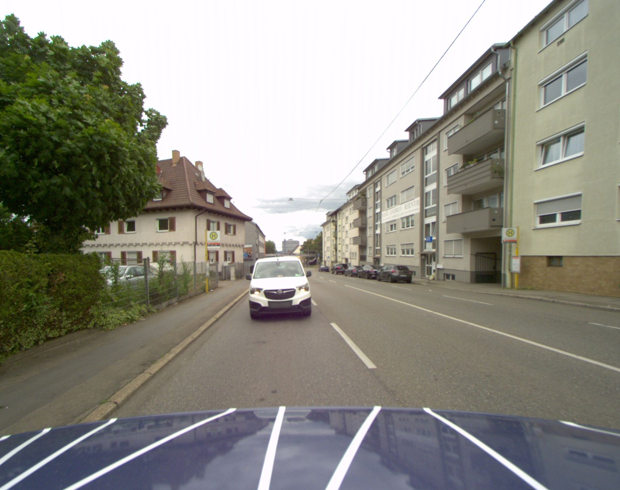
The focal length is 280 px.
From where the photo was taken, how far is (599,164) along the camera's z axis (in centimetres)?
1277

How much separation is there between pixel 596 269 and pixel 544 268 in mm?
2283

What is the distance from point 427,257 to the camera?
26.5 meters

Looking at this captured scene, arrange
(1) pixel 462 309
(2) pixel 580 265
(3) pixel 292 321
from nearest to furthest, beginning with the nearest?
1. (3) pixel 292 321
2. (1) pixel 462 309
3. (2) pixel 580 265

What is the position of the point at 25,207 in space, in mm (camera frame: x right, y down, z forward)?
(-4585, -598, 4139)

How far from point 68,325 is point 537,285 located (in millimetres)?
18874

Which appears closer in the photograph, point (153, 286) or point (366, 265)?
point (153, 286)

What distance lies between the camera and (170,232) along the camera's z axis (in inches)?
925

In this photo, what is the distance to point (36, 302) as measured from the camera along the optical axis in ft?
13.0

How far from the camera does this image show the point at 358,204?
144 feet

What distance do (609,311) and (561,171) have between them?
7.04 meters

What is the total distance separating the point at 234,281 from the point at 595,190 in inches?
865

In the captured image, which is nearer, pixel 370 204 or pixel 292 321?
pixel 292 321

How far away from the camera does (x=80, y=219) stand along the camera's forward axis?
15.5ft

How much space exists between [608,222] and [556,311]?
4896 mm

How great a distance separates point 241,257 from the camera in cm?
3145

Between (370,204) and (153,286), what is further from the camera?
(370,204)

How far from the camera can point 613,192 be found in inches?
482

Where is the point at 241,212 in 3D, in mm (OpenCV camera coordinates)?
(-8077, -3653, 32192)

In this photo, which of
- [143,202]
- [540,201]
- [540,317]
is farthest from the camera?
[540,201]

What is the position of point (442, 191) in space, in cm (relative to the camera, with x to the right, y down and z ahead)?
(1024, -408, 2372)

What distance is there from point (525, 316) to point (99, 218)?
11532 mm

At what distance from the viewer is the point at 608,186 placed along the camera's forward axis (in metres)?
12.4
